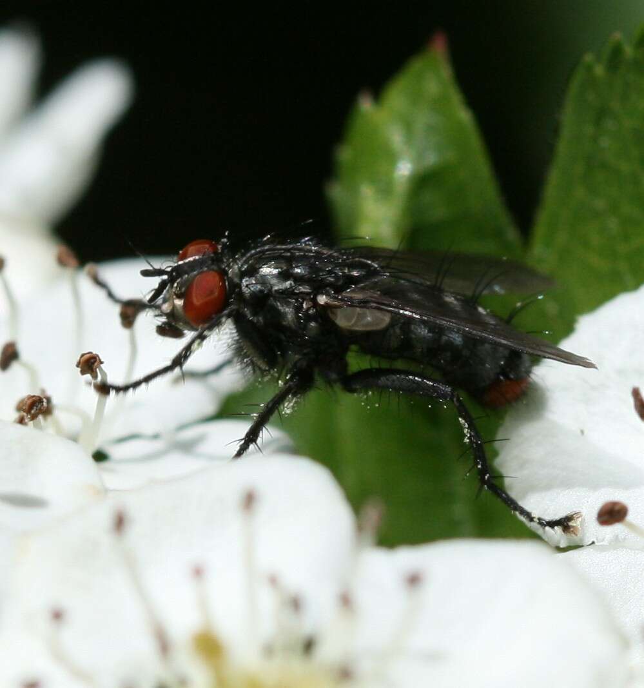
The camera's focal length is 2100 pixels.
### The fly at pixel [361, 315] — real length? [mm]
roughly 12 millimeters

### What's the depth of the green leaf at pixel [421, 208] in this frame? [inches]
roughly 2.1 inches

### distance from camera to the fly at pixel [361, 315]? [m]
roughly 0.052 meters

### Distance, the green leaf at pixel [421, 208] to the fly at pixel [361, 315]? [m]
roughly 0.004 meters

